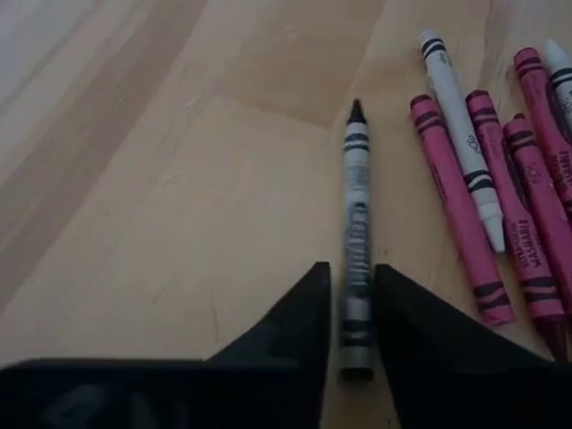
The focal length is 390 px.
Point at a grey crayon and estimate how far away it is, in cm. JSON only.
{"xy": [354, 227], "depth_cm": 9.9}
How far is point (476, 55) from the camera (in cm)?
12.6
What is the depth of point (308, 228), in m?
0.100
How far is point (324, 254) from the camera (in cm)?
9.7
